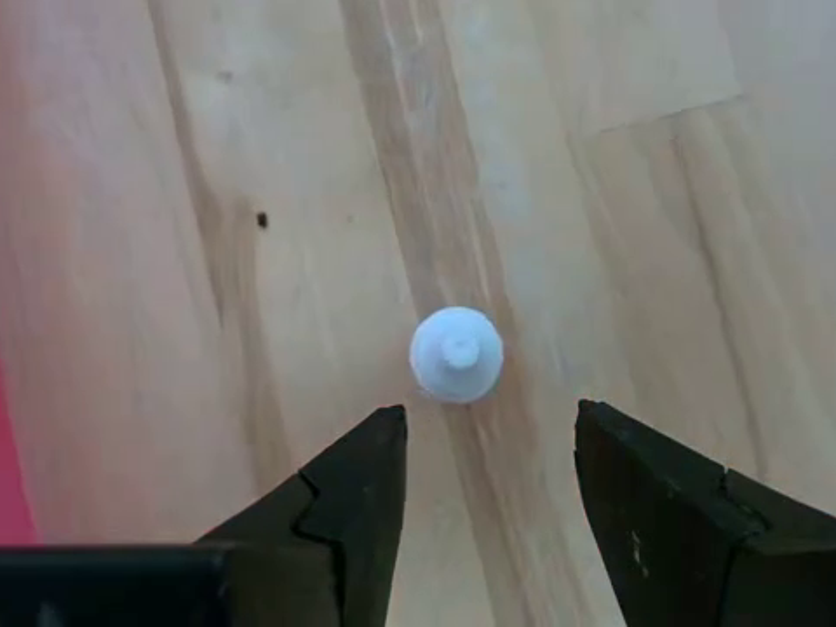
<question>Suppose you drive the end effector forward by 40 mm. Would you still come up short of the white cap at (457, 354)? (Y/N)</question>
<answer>N.</answer>
